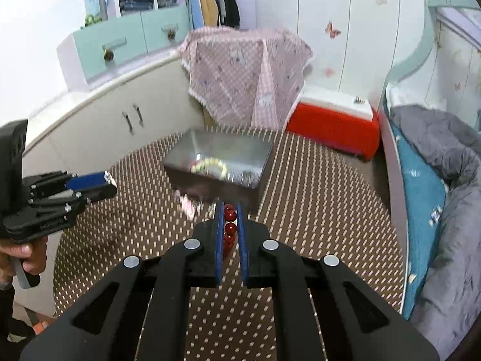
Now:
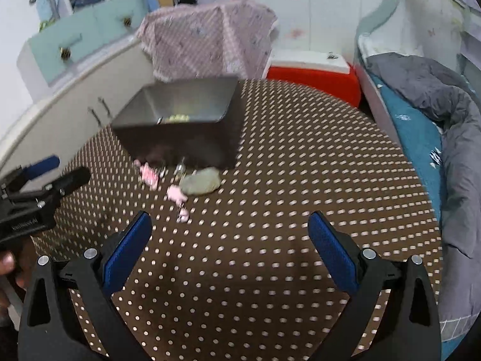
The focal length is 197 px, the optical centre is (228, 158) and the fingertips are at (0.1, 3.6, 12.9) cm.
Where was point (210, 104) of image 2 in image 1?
[247, 156]
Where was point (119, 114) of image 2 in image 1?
[169, 151]
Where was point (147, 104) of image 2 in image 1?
[191, 142]
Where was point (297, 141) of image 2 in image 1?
[308, 196]
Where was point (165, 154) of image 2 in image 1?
[203, 191]
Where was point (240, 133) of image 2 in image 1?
[267, 181]
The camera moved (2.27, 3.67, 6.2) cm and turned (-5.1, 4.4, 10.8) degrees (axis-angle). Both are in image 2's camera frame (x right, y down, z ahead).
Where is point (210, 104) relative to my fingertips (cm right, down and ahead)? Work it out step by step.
Match in image 1: (247, 156)
Lens distortion: small
Without the rotation = (247, 156) rotated by (5.1, -4.4, -10.8) degrees = (230, 136)
Shift in y = 136 - 104 = 32 px
Pixels from centre = 136 - 158 = -22 px
Depth = (focal length * move down - pixels from centre * move ahead) / shift = (197 * 3.67 - (-22) * 6.2) / 32 = (722.99 - (-136.4)) / 32 = 859.39 / 32 = 26.9 cm
Right of the camera: about -2.6 cm
Down from the camera: about -7.5 cm
From the fingertips = (right, down, depth) - fingertips = (-2.6, -7.5, 26.9) - (0.1, 3.6, 12.9) = (-2.7, -11.1, 14.0) cm
Between the fingers? no
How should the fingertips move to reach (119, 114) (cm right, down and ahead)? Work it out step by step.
Match in image 1: (169, 151)
Lens distortion: too large to triangulate
Depth: about 21.1 cm
Right of the camera: about -13.4 cm
Down from the camera: about -5.4 cm
From the fingertips = (right, down, depth) - fingertips = (-13.4, -5.4, 21.1) - (0.1, 3.6, 12.9) = (-13.5, -9.0, 8.2) cm
Between the fingers? no
